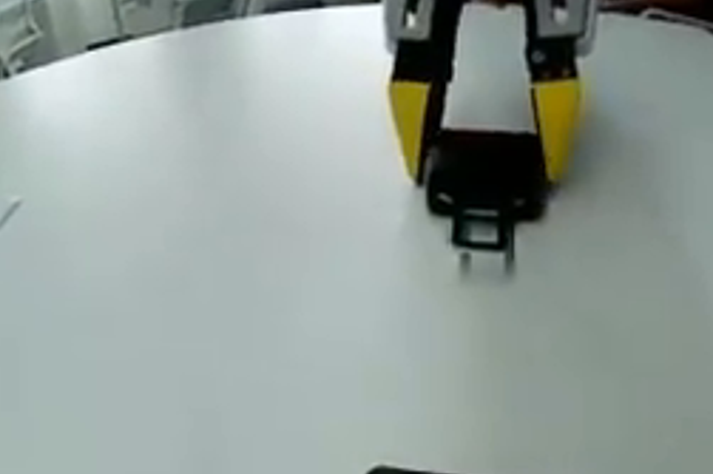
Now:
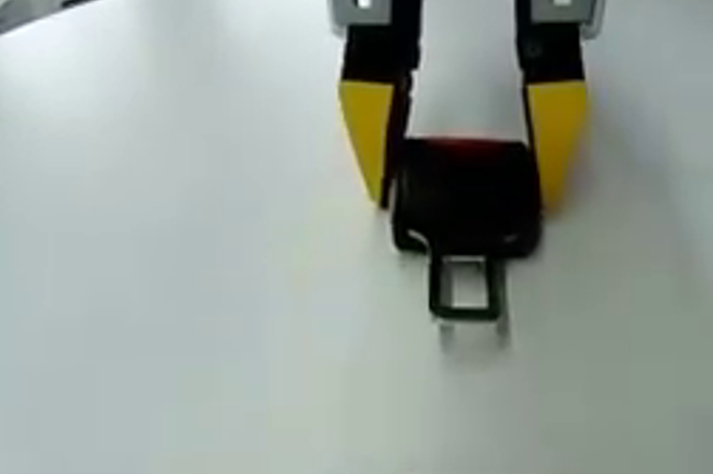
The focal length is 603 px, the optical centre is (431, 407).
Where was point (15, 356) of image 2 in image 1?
[42, 367]
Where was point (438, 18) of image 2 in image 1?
[455, 70]
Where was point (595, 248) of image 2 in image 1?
[599, 281]
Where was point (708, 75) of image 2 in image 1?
[712, 123]
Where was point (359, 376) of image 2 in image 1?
[373, 393]
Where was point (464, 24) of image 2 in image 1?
[479, 75]
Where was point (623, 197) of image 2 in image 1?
[627, 235]
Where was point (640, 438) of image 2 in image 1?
[641, 453]
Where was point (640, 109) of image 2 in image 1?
[645, 155]
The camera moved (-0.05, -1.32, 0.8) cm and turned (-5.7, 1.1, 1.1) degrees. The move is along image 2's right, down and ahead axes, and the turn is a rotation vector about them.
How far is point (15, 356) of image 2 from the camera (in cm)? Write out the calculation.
In image 1: (42, 367)
Lens distortion: too large to triangulate
Depth by eye ≈ 18.8 cm
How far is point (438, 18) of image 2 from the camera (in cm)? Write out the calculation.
In image 1: (455, 70)
Lens distortion: too large to triangulate
Depth by eye ≈ 35.2 cm
